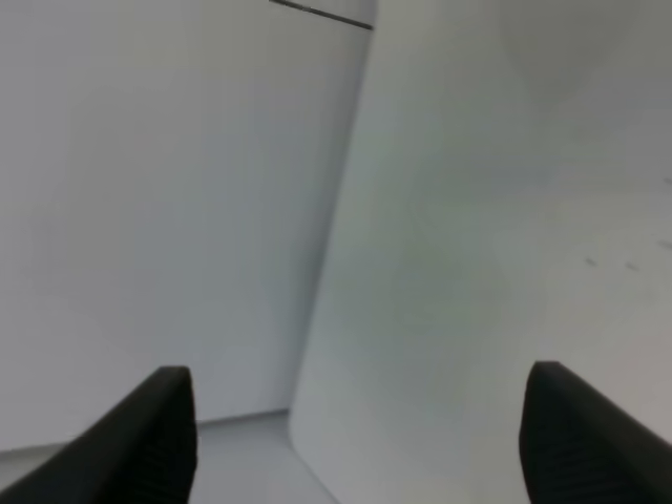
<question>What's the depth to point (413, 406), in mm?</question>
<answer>572 mm</answer>
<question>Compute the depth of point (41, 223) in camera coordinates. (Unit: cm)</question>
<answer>54 cm</answer>
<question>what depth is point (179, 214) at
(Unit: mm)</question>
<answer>609 mm</answer>
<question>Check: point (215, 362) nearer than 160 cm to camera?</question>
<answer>yes</answer>
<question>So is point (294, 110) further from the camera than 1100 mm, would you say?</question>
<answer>no</answer>
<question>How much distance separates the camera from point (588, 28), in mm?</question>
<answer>409 mm</answer>
